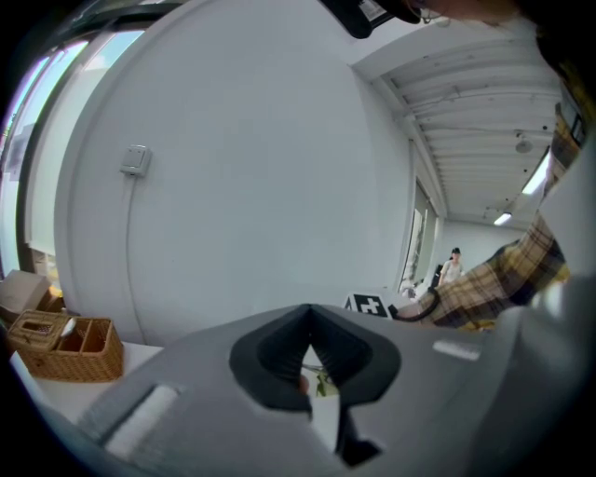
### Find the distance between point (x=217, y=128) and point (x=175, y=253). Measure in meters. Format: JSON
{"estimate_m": 0.447}

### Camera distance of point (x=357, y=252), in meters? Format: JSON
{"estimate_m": 0.889}

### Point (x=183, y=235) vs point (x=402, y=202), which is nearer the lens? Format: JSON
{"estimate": "point (x=183, y=235)"}

